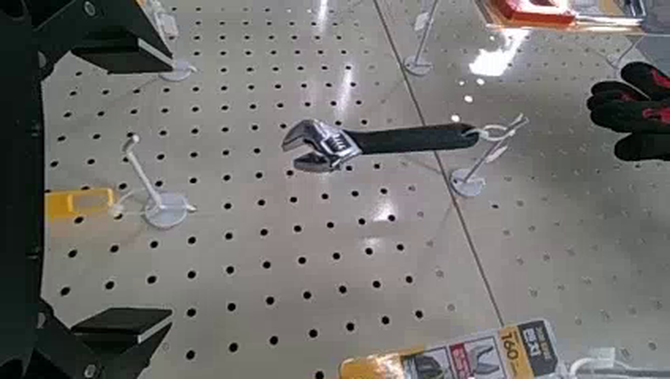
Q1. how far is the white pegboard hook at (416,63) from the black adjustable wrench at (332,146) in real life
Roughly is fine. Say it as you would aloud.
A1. Ten inches

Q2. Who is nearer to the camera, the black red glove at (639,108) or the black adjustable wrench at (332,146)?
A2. The black adjustable wrench

